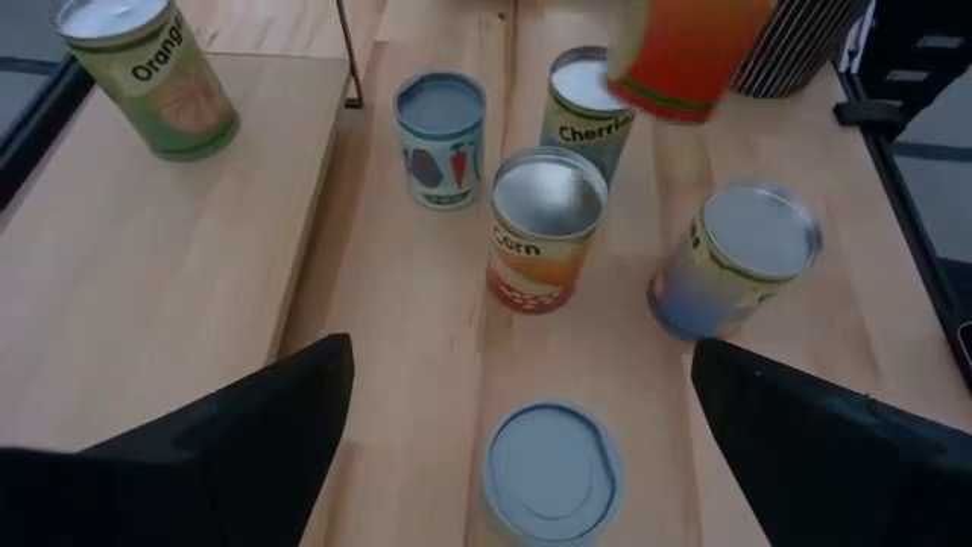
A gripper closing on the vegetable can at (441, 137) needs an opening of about 5.7 cm.
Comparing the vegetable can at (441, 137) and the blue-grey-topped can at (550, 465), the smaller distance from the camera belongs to the blue-grey-topped can.
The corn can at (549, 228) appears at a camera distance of 27.9 cm.
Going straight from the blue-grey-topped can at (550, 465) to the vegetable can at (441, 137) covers 21.8 cm.
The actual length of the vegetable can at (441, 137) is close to 10.1 cm.
